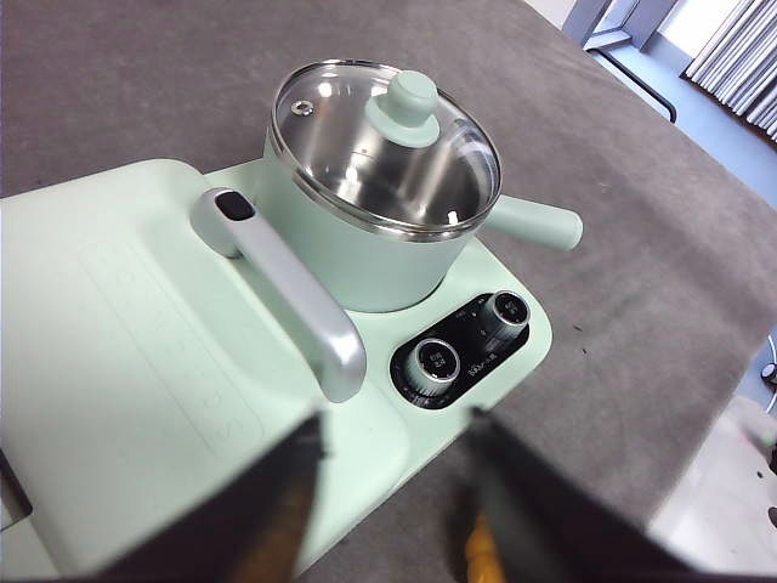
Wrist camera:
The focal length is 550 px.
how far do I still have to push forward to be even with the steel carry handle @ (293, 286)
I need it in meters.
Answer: approximately 0.169 m
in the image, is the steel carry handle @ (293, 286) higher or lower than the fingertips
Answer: higher
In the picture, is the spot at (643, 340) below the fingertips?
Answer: no
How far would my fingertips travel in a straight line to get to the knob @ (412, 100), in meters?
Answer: approximately 0.248 m
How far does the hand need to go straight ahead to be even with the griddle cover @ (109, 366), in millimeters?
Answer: approximately 137 mm
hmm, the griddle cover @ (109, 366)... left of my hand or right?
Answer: left
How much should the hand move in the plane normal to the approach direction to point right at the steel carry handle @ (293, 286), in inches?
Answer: left 2.2 in / down 1.1 in
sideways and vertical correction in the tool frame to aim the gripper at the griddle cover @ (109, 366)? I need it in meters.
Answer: left 0.142 m / down 0.059 m
